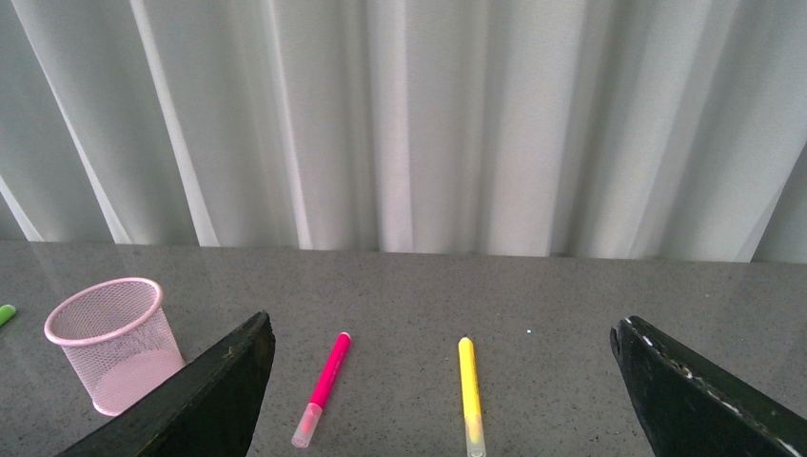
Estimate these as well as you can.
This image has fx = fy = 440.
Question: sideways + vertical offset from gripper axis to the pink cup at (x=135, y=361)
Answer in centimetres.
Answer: left 24.4, then down 22.0

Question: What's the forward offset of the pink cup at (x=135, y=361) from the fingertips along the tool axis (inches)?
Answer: 7.9

